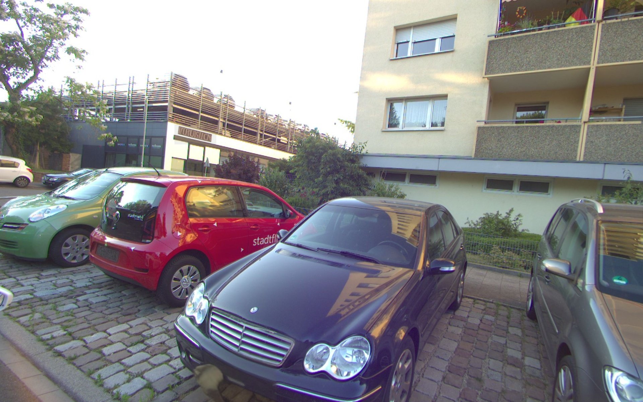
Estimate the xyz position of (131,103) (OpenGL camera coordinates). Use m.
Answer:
(-17.60, 9.42, -30.30)

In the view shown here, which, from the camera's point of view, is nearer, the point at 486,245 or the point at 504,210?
the point at 486,245

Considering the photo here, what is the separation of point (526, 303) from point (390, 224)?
2412 millimetres

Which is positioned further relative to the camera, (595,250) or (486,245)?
(486,245)

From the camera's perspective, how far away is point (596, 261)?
2448mm

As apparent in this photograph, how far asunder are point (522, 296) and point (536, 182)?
261 inches

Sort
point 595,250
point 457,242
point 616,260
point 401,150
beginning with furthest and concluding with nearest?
1. point 401,150
2. point 457,242
3. point 616,260
4. point 595,250

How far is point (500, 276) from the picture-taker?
22.0 ft

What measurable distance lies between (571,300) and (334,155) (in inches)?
446

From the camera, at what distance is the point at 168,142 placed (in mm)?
27861

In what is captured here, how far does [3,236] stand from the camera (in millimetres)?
4692

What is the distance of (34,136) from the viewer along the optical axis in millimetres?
28189

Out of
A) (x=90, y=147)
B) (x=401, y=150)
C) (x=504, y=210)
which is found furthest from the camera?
(x=90, y=147)

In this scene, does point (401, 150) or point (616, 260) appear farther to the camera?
point (401, 150)

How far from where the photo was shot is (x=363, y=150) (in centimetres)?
1381

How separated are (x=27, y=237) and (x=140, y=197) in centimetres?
219

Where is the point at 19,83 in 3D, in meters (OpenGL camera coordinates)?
(-18.70, 7.50, -20.38)

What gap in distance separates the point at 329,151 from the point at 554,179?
7.32 metres

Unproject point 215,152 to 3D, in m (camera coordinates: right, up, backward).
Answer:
(-10.42, 5.37, -31.96)

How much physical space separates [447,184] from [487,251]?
4.08 m

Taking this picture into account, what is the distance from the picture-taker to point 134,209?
382 cm

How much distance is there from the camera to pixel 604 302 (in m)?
2.10

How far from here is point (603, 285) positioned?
2323 mm
